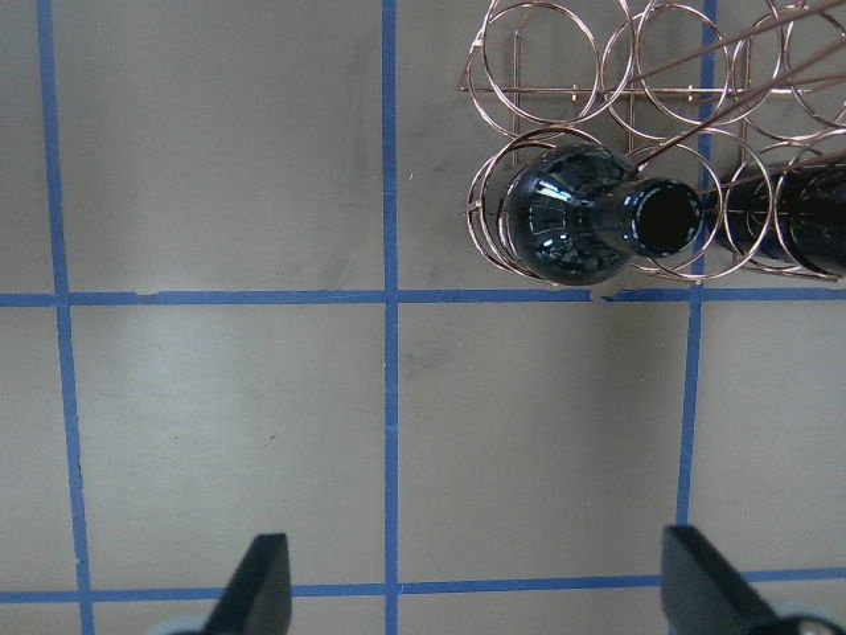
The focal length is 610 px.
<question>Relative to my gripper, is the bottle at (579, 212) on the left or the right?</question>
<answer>right</answer>
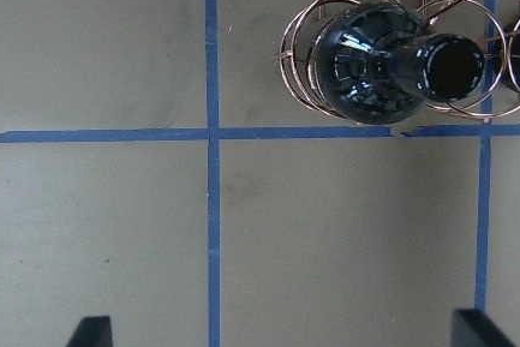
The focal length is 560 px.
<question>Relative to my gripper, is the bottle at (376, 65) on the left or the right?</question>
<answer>right</answer>
